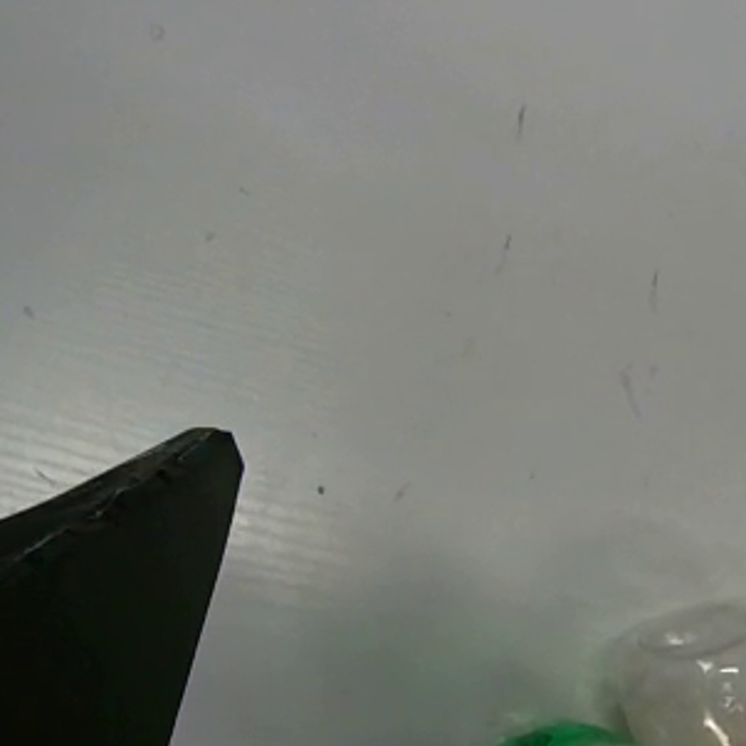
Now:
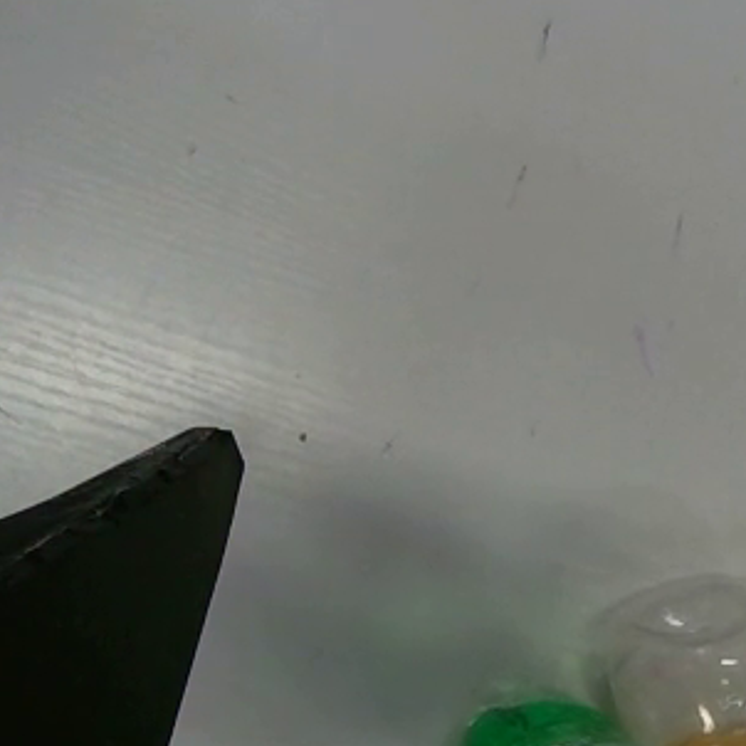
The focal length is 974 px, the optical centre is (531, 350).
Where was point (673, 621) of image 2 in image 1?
[677, 641]
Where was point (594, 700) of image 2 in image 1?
[607, 723]
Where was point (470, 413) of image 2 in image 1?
[473, 461]
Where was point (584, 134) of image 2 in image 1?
[561, 204]
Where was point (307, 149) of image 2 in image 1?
[312, 231]
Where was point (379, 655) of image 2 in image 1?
[401, 692]
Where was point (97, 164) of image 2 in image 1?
[126, 254]
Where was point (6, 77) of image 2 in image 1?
[44, 183]
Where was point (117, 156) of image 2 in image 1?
[143, 247]
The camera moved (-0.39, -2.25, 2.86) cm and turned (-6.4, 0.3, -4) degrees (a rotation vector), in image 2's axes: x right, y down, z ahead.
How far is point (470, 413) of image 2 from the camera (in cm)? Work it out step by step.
In image 1: (473, 461)
Lens distortion: small
Corrected for the turn = (473, 461) rotated by (6.4, -0.3, 4) degrees = (464, 347)
Parallax in y = 347 − 413 = -66 px
Pixels from centre = 347 − 350 = -3 px
Depth = (focal length × move down − pixels from centre × move ahead) ÷ parallax = (974 × (-2.25) − (-3) × 2.86) ÷ (-66) = (-2191.5 − (-8.58)) ÷ (-66) = -2182.92 ÷ (-66) = 33.1 cm
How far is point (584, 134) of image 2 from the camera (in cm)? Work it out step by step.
In image 1: (561, 204)
Lens distortion: small
Corrected for the turn = (561, 204) rotated by (6.4, -0.3, 4) degrees = (571, 93)
Parallax in y = 93 − 134 = -41 px
Pixels from centre = 93 − 350 = -257 px
Depth = (focal length × move down − pixels from centre × move ahead) ÷ parallax = (974 × (-2.25) − (-257) × 2.86) ÷ (-41) = (-2191.5 − (-735.02)) ÷ (-41) = -1456.48 ÷ (-41) = 35.5 cm
